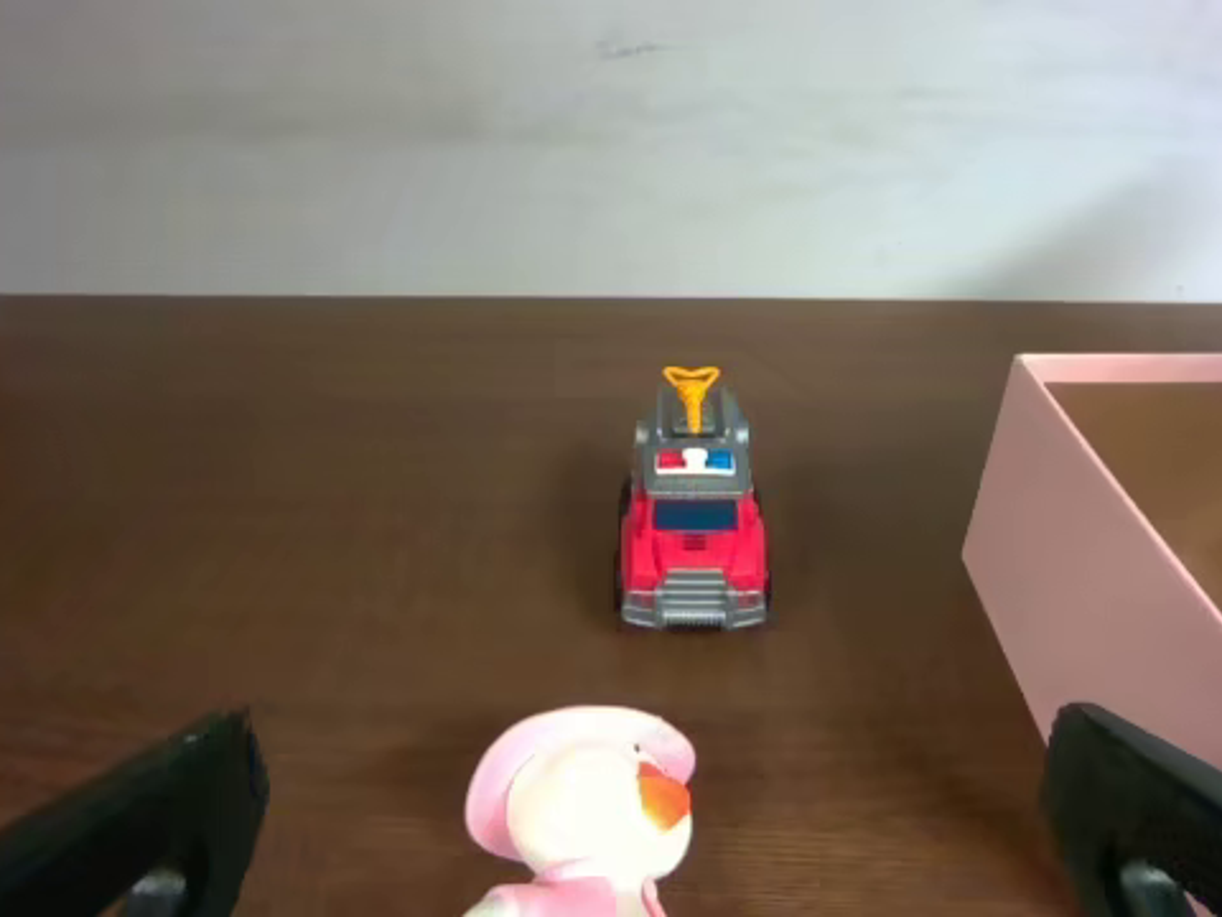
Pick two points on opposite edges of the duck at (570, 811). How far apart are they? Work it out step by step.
Physical size ≈ 6.9 cm
Edges: (464, 811), (691, 811)
Size in pixels = 691 − 464 = 227 px
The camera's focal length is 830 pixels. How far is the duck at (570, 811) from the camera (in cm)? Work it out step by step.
Depth = focal length × physical size ÷ size in pixels = 830 × 6.9 ÷ 227 = 25.2 cm
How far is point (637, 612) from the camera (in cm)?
33.2
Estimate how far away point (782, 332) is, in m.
0.58
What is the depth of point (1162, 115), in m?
0.55
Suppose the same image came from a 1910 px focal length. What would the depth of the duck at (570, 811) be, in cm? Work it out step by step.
Depth = focal length × physical size ÷ size in pixels = 1910 × 6.9 ÷ 227 = 58.1 cm
